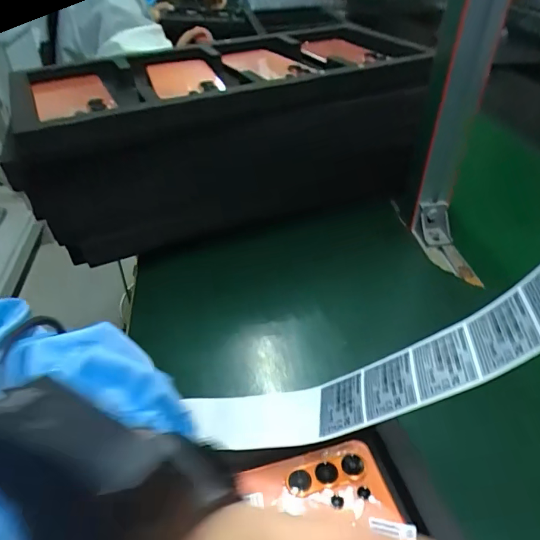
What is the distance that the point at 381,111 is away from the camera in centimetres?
52.2

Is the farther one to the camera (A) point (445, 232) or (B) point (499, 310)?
(A) point (445, 232)

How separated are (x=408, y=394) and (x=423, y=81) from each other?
40.2 cm

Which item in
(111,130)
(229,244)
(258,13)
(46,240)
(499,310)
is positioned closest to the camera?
(499,310)

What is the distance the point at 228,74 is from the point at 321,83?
135 millimetres

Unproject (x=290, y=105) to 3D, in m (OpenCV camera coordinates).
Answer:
(0.022, -0.176, 0.470)

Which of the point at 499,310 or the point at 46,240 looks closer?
the point at 499,310

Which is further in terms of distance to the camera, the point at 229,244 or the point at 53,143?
the point at 229,244

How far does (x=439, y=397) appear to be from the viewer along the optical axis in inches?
9.50

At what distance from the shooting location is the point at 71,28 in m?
0.82

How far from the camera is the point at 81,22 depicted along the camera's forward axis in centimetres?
80.5

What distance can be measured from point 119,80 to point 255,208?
21.6 cm

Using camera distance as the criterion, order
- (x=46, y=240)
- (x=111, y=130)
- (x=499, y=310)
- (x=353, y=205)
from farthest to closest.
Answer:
(x=46, y=240) → (x=353, y=205) → (x=111, y=130) → (x=499, y=310)

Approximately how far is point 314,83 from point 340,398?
0.34 m

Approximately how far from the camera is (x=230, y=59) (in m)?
0.60

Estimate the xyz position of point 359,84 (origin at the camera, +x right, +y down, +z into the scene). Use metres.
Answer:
(0.100, -0.207, 0.492)

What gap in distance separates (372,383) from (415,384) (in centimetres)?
3.2

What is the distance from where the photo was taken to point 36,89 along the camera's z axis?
499 millimetres

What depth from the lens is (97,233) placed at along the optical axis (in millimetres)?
468

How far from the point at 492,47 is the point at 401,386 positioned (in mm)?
389

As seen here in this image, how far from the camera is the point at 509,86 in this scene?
1.05m

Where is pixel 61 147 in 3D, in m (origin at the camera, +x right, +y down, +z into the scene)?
(-0.190, -0.111, 0.400)

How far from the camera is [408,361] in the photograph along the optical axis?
27.4 centimetres
